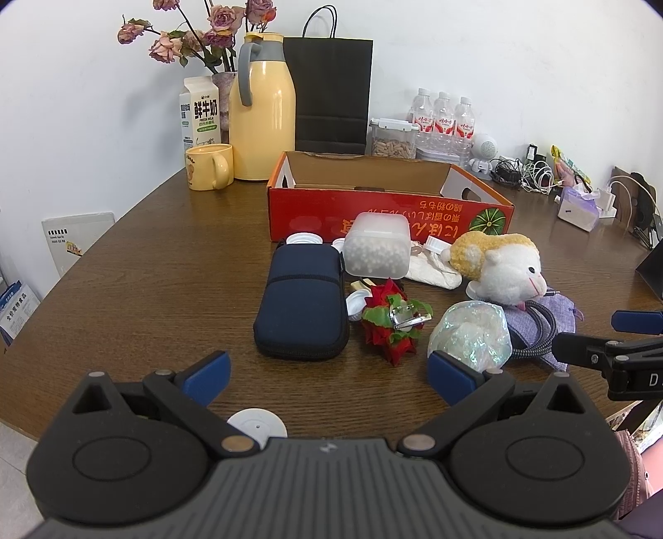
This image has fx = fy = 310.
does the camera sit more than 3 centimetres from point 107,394 Yes.
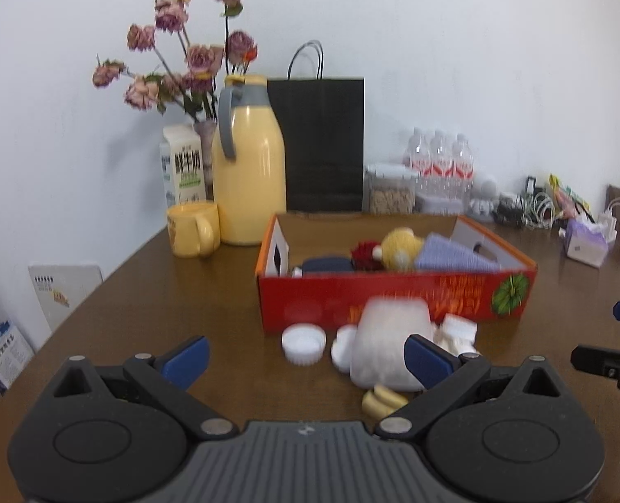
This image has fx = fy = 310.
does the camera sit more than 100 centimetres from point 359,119 No.
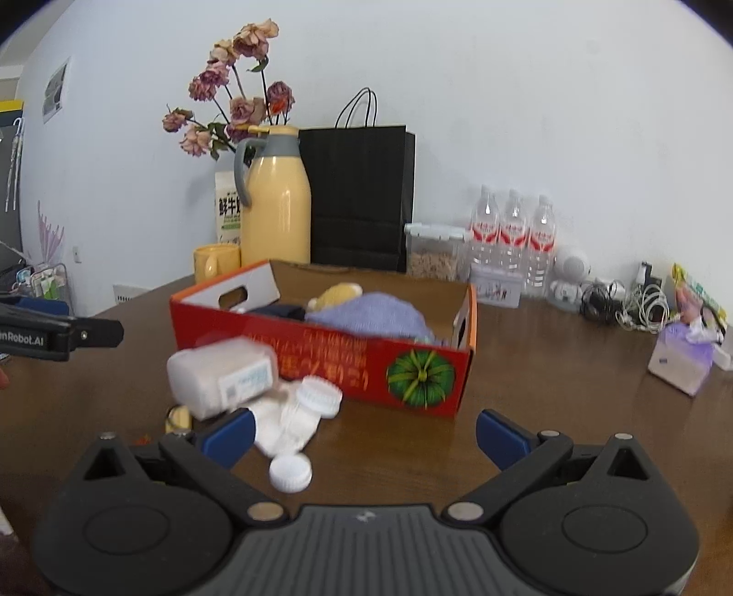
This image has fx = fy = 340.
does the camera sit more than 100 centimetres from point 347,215 No.
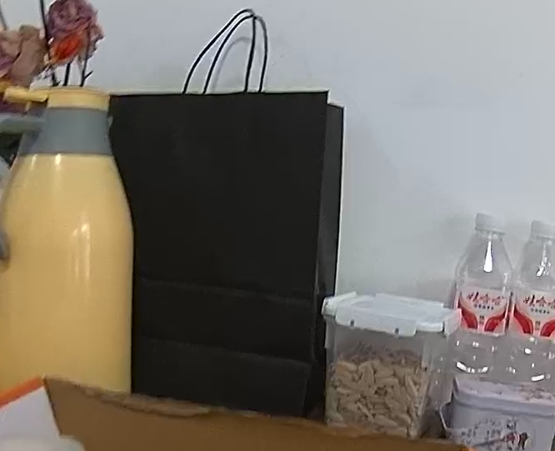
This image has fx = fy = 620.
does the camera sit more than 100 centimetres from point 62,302 No.
